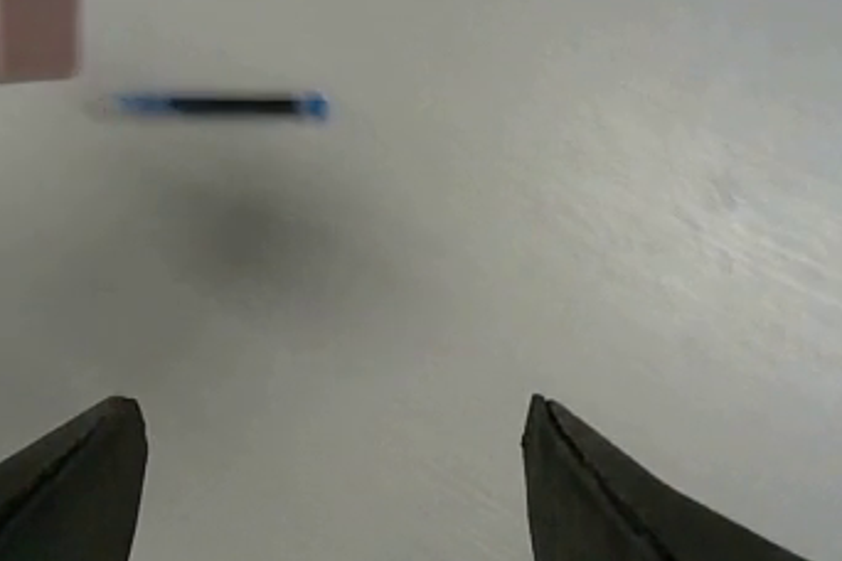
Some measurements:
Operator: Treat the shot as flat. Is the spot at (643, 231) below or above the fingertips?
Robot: Above.
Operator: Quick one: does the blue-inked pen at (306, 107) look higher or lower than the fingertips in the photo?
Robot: Higher.
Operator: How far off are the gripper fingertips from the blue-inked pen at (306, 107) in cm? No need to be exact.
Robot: About 32cm.
